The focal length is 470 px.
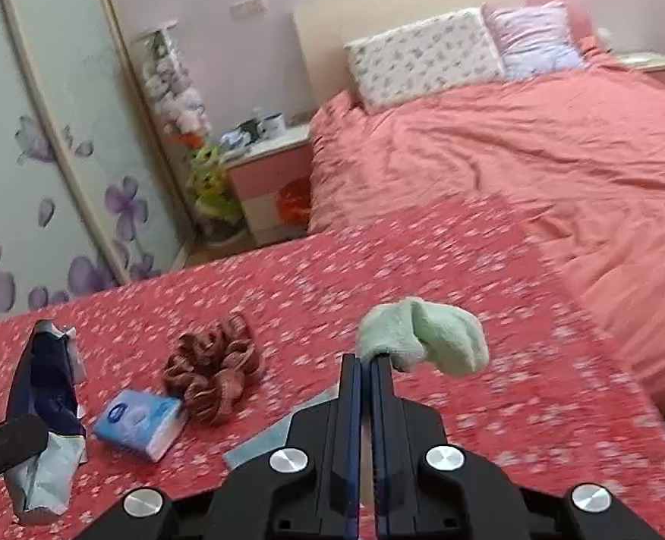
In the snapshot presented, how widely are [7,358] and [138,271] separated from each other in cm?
146.9

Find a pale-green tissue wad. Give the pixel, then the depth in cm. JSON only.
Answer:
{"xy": [429, 339], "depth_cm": 13.2}

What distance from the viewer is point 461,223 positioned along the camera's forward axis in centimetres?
47.5

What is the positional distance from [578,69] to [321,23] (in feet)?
3.99

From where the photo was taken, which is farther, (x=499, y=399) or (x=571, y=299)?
(x=571, y=299)

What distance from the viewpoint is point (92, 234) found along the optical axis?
1666 mm

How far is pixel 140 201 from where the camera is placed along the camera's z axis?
2.06 metres

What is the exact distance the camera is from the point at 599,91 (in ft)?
4.92

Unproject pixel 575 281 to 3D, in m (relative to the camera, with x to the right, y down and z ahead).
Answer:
(0.394, 0.022, 0.694)

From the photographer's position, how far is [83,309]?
56.5 cm

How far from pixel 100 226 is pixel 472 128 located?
1435 mm

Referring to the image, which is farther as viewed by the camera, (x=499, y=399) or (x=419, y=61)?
(x=419, y=61)

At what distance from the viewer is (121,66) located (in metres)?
2.03

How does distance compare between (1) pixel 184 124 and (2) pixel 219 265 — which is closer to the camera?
(2) pixel 219 265

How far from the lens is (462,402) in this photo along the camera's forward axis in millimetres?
283

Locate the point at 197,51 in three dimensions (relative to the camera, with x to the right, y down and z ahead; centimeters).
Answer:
(-69.3, -108.5, 210.3)

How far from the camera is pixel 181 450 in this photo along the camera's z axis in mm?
314

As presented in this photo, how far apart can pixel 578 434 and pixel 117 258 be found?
1.85 metres
